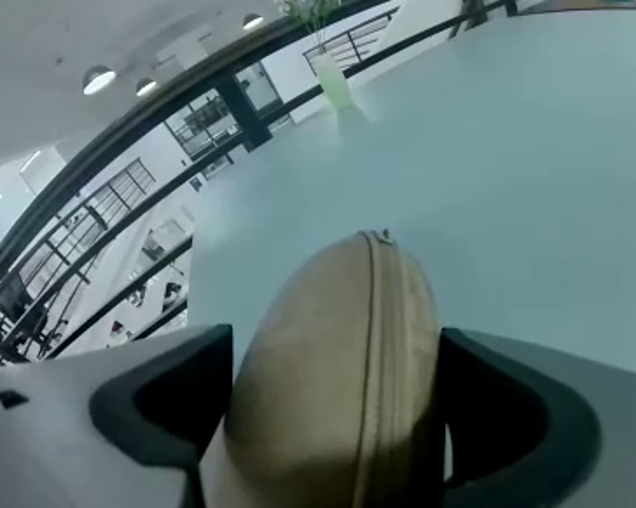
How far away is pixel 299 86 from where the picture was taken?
6.985 m

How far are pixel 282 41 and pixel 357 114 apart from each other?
1.282 ft

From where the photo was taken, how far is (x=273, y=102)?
7.242 metres

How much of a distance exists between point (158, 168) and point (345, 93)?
26.531ft

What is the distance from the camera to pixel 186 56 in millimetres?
4756

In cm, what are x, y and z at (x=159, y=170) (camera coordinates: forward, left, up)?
(683.2, 462.7, 226.9)

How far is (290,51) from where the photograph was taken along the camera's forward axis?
616.9 centimetres

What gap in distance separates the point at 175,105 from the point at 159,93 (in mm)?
57

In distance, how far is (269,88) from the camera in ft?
22.802

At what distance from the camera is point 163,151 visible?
6653 mm

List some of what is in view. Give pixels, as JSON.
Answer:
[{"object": "tabletop", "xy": [565, 201]}, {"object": "tan zippered pouch", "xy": [329, 428]}]

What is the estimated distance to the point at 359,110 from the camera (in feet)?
1.702

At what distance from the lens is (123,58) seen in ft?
13.471

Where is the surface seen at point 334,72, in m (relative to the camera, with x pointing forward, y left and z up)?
(0.490, -0.032, 0.395)
